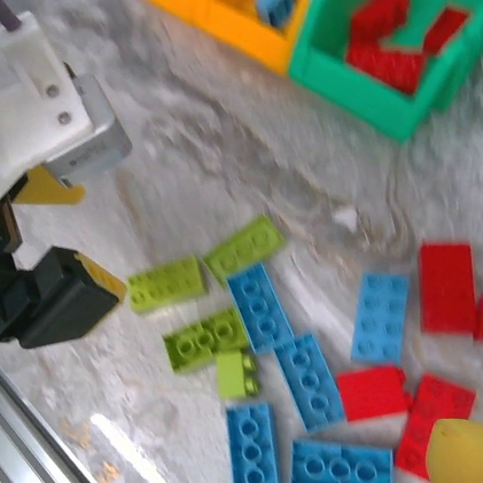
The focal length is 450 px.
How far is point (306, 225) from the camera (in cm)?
36.9
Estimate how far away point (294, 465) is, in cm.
29.7
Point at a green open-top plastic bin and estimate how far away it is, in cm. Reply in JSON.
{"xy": [318, 68], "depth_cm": 36.2}
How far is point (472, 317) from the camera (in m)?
0.294
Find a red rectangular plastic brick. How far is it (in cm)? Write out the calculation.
Position in the image: (439, 398)
Edge pixels: (415, 472), (451, 382)
Span in the image = sqrt((451 - 415)**2 + (472 - 382)**2) = 97 px
True span ~ 6.2 cm
Distance = focal length * true span / span in the image = 450 * 6.2 / 97 = 28.8 cm
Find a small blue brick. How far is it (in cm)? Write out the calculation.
Position in the image: (358, 470)
Edge pixels: (291, 464), (393, 475)
Span in the image = sqrt((393 - 291)**2 + (475 - 464)**2) = 103 px
True span ~ 6.3 cm
Distance = focal length * true span / span in the image = 450 * 6.3 / 103 = 27.5 cm
